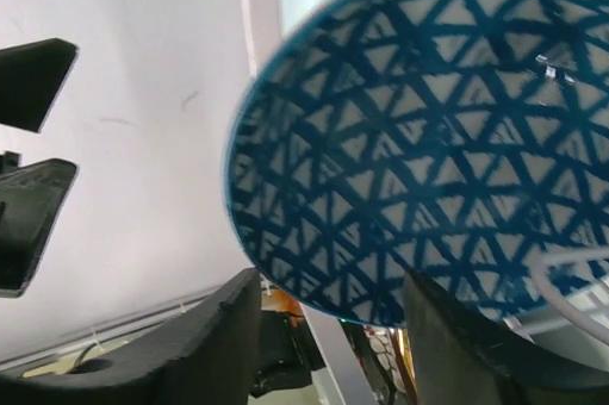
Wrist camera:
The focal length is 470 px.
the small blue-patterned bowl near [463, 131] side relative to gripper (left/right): right
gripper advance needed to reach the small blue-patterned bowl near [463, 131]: 39 mm
